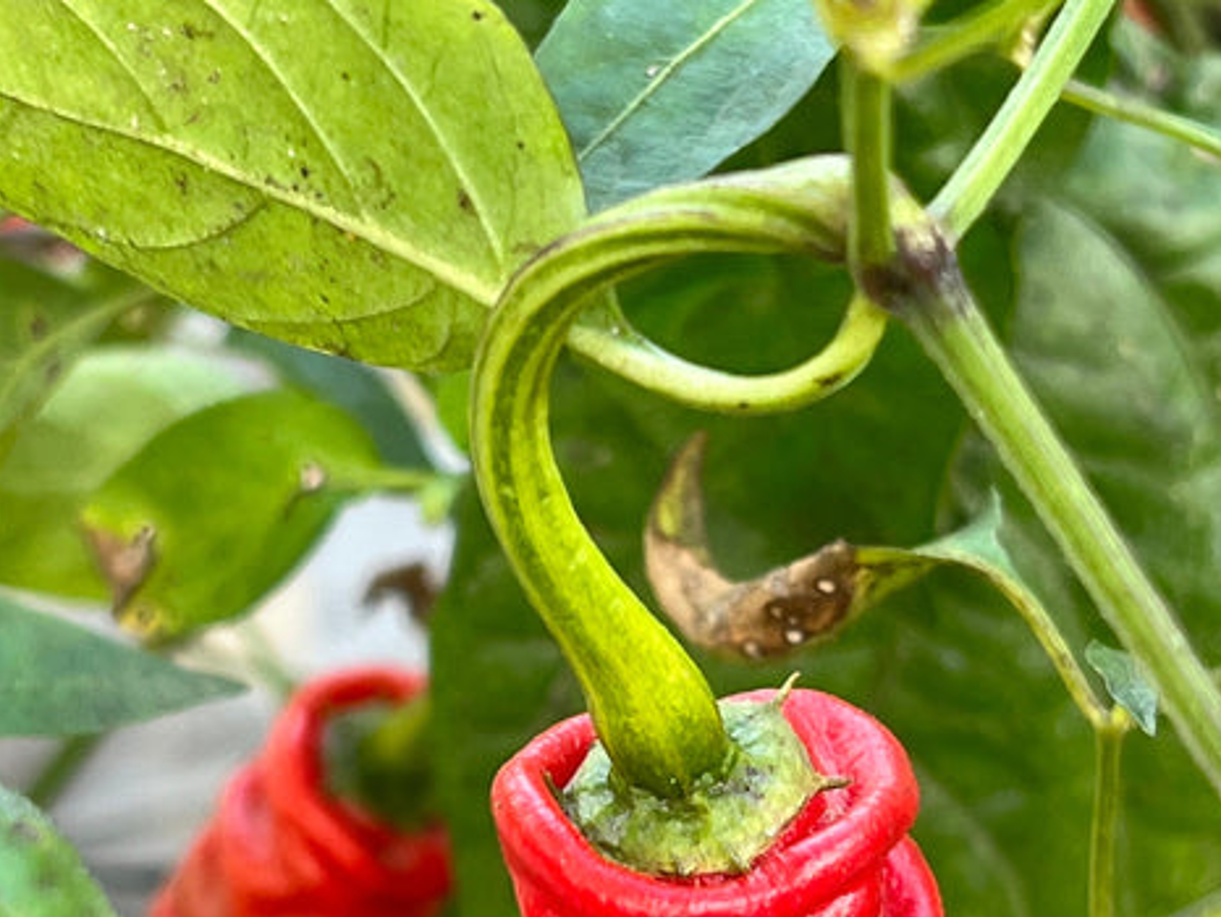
proximity winner pixel [176, 569] vs pixel [326, 307]: Pixel [326, 307]
the pepper green stem at [527, 470] depth value: 9 inches
pixel [263, 129] depth value: 9 inches
true distance pixel [176, 569] to the pepper green stem at [527, 470]: 5 inches
sensor-to-pixel [520, 192] distance: 9 inches
